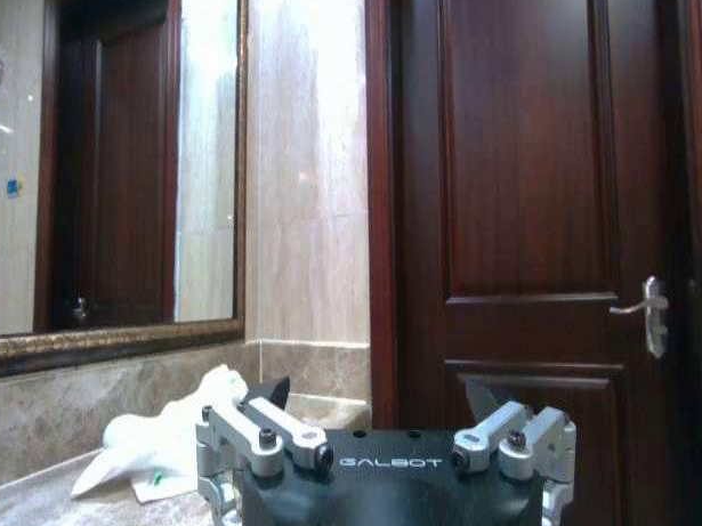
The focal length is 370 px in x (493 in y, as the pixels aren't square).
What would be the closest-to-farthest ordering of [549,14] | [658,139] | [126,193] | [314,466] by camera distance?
[314,466]
[658,139]
[549,14]
[126,193]

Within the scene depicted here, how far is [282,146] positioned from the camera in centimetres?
122.4

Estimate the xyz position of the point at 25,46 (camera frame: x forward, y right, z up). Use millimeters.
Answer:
(1752, -1507, 753)

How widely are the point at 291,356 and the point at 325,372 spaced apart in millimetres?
121

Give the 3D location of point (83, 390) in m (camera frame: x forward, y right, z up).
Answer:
(0.699, -0.499, -0.179)

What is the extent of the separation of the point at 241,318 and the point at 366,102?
60.0 centimetres

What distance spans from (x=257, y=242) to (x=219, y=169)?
0.26m

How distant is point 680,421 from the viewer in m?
0.85

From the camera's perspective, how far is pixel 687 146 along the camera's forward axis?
81.5cm

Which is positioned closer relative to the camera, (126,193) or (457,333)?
(457,333)

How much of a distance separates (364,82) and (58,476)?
99.7cm

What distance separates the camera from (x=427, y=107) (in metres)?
1.14

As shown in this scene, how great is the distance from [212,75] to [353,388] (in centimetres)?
97.1

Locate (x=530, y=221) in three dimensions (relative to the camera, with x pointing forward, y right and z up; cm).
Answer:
(101.0, 49.6, 8.6)

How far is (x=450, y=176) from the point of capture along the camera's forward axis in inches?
43.33

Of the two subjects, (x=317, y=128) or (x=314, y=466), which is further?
(x=317, y=128)

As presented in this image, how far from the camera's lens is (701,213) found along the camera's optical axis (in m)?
0.79

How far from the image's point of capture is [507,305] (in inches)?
40.09

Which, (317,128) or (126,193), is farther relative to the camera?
(126,193)

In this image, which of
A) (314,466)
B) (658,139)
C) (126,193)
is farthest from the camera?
(126,193)

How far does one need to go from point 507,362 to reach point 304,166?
0.75m

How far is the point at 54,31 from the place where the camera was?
1646mm

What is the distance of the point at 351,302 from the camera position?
1.09 m
